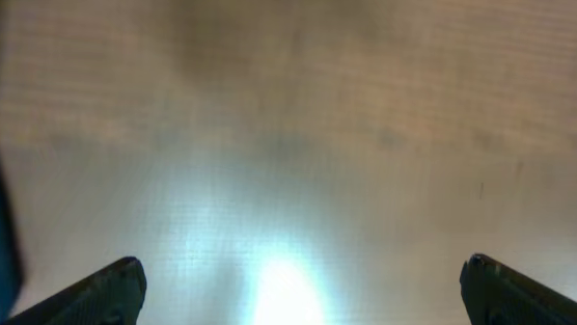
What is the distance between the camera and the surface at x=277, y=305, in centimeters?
Somewhere near 27.3 cm.
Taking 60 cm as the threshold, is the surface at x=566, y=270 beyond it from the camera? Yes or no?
No.
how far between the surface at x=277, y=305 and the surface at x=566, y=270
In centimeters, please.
Approximately 27.4 cm.
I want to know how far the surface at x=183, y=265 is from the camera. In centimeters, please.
The surface at x=183, y=265 sits about 25.5 cm away.
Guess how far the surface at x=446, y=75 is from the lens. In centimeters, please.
Around 25.0 cm.
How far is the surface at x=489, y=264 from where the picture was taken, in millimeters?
It's about 83 mm away.
